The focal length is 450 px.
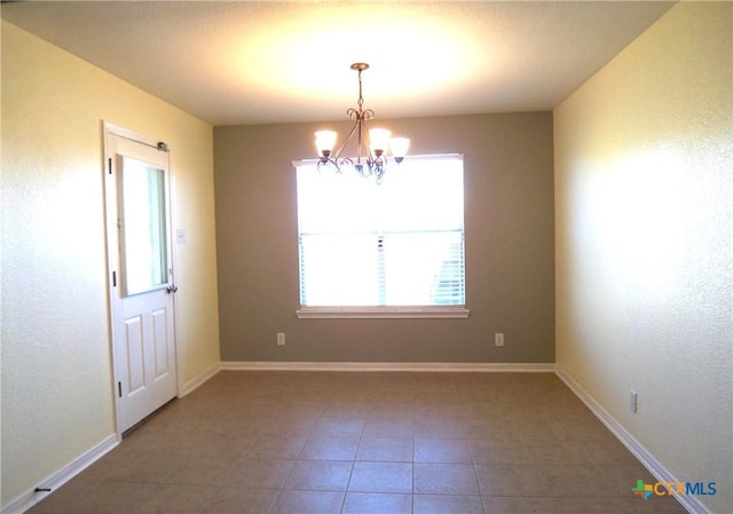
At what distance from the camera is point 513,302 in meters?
4.37

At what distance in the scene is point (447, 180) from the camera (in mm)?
4398

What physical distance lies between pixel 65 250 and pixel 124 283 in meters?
0.55

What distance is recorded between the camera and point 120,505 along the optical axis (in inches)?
93.0

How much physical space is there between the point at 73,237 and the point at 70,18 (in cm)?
120

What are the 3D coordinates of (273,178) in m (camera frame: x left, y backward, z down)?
(0.95, -4.55, -0.80)

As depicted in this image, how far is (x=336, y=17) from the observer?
2.28m

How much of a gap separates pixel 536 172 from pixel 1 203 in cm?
404

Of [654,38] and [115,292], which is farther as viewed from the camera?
[115,292]

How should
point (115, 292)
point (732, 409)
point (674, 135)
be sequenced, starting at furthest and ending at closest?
1. point (115, 292)
2. point (674, 135)
3. point (732, 409)

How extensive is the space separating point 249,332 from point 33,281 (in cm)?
242

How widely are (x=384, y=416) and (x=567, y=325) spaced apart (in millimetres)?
1861

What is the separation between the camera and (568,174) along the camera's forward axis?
153 inches

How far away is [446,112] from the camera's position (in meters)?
4.22

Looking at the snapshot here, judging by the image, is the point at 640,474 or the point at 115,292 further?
the point at 115,292

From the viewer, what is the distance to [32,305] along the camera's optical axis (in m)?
2.39

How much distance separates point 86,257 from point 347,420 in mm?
2094

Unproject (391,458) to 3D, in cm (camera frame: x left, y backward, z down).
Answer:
(-15, -277, 125)

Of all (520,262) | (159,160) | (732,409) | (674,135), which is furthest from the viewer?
(520,262)

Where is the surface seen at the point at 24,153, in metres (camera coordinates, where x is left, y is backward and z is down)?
(1.80, -2.35, -0.54)

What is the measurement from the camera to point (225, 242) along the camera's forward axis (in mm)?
4637

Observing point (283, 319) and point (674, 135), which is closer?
point (674, 135)

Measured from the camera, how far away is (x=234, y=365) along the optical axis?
15.3 feet
